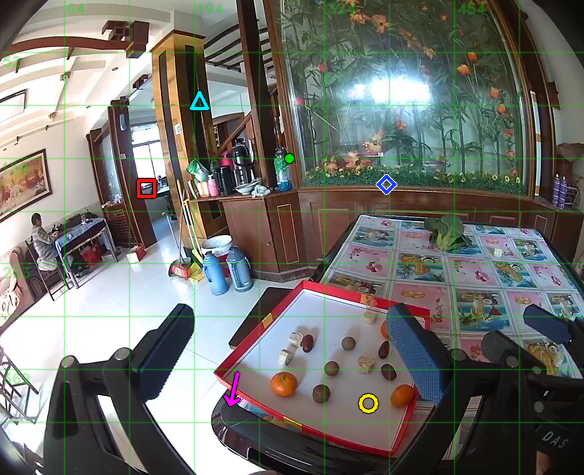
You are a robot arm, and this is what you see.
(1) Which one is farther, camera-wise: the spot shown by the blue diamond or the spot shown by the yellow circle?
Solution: The spot shown by the blue diamond, by depth.
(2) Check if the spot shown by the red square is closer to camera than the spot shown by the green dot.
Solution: No
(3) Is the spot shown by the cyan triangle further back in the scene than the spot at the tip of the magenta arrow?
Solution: Yes
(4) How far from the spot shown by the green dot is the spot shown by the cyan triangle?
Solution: Around 122 cm.
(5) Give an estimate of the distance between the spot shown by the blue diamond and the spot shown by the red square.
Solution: Just about 449 cm.
